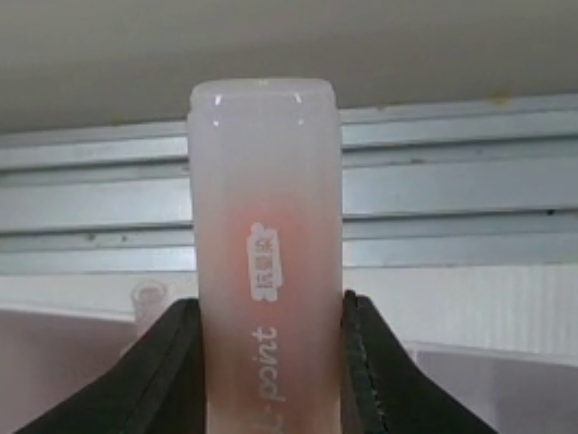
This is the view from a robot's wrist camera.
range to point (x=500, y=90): 35 cm
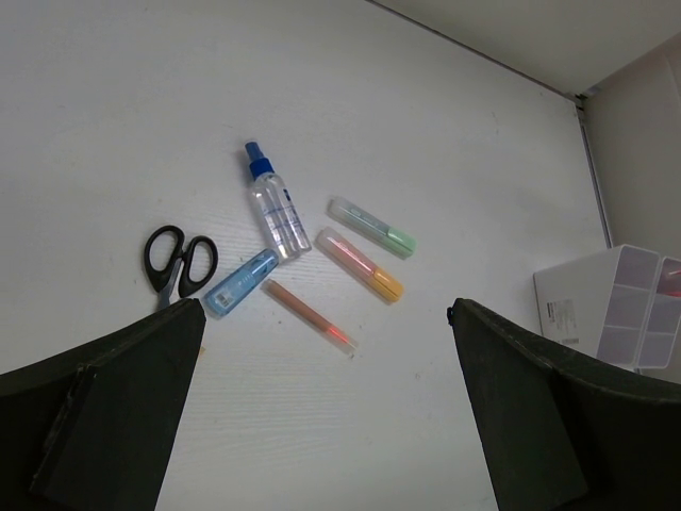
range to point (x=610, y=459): 6 cm
